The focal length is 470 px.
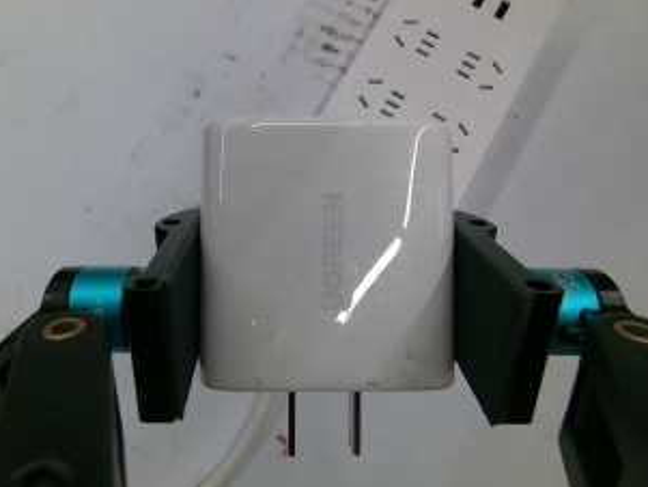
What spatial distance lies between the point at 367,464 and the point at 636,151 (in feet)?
0.793

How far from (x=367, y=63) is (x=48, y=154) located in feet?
0.632

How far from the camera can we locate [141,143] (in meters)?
0.268

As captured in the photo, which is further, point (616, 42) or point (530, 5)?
point (616, 42)

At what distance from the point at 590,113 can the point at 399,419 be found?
0.216 meters

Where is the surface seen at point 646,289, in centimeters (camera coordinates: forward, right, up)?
(28.4, 18.2, -2.6)

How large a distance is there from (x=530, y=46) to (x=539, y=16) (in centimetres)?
2.0

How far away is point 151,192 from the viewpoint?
264mm

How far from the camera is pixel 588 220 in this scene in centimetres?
28.7

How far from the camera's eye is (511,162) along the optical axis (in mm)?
289

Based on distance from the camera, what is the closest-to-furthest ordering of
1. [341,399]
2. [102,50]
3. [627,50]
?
[341,399], [102,50], [627,50]

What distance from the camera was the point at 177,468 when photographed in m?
0.241

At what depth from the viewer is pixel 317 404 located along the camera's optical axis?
25.4 centimetres

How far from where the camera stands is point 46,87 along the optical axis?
10.58 inches

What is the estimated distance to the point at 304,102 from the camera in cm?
28.2

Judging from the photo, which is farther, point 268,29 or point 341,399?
point 268,29

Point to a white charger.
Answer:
[324,253]

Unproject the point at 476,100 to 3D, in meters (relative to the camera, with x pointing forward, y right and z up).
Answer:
(0.262, 0.082, 0.078)
